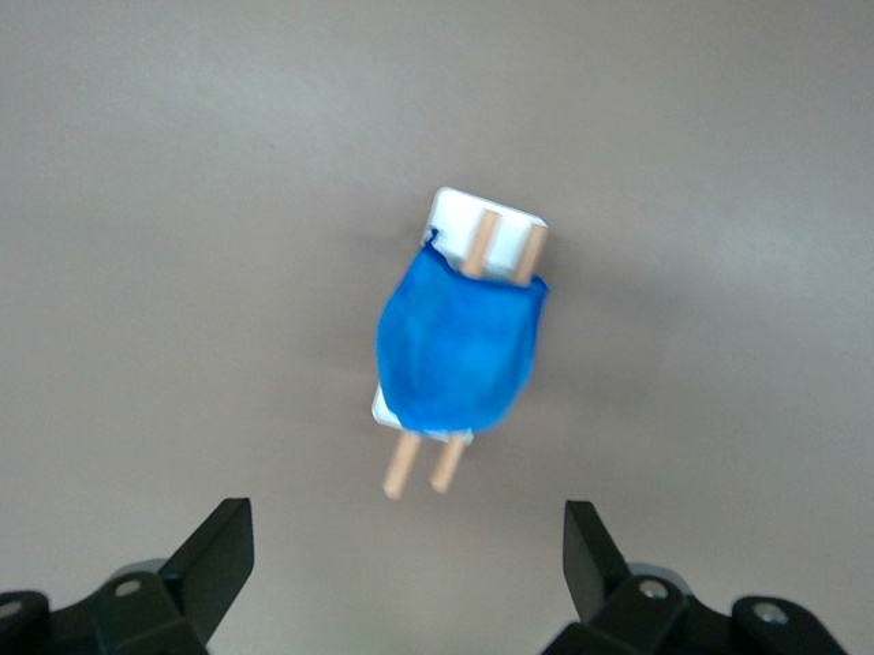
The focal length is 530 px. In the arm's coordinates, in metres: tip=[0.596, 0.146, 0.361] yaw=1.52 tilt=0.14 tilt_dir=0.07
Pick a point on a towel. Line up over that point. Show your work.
Towel: pixel (456, 348)
Where the gripper would land: (422, 336)
Gap right in the picture ≈ 0.026 m
Gap up in the picture ≈ -0.005 m
Picture right, in the arm's axes = (cos(yaw), sin(yaw)) = (cos(1.52), sin(1.52)) = (0.051, 0.999)
Picture up, in the arm's axes = (-sin(yaw), cos(yaw)) = (-0.999, 0.051)
Move = gap right × picture right + gap up × picture up = 0.026 × (0.051, 0.999) + (-0.005) × (-0.999, 0.051) = (0.006, 0.026) m
Target = tip + move = (0.596, 0.146) + (0.006, 0.026) = (0.602, 0.172) m
Length of the move = √(0.006² + 0.026²) = 0.027 m
Lined up before moving (within 0.02 m)? 0.027 ≥ 0.02, so no
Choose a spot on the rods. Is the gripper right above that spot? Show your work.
Rods: pixel (402, 467)
Where the gripper would land: (422, 336)
Gap right in the picture ≈ -0.019 m
Gap up in the picture ≈ -0.104 m
Picture right, in the arm's axes = (cos(yaw), sin(yaw)) = (cos(1.52), sin(1.52)) = (0.051, 0.999)
Picture up, in the arm's axes = (-sin(yaw), cos(yaw)) = (-0.999, 0.051)
Move = gap right × picture right + gap up × picture up = -0.019 × (0.051, 0.999) + (-0.104) × (-0.999, 0.051) = (0.103, -0.024) m
Target = tip + move = (0.596, 0.146) + (0.103, -0.024) = (0.699, 0.122) m
Length of the move = √(0.103² + (-0.024)²) = 0.106 m
Lined up (within 0.02 m)? 0.106 ≥ 0.02, so no
